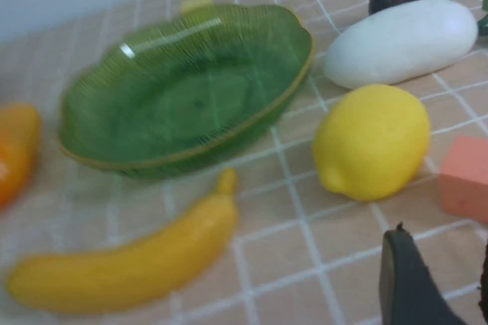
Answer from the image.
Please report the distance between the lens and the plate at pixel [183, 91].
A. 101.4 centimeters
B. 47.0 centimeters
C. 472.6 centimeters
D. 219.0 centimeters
B. 47.0 centimeters
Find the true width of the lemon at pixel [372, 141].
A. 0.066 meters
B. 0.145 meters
A. 0.066 meters
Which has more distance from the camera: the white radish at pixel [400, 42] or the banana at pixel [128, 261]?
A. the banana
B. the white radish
B. the white radish
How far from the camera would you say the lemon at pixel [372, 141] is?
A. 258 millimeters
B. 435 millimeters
A. 258 millimeters
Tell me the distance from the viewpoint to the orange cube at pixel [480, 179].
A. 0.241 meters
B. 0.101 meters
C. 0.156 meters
A. 0.241 meters
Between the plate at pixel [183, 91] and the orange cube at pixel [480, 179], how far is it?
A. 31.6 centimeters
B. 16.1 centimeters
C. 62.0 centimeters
A. 31.6 centimeters
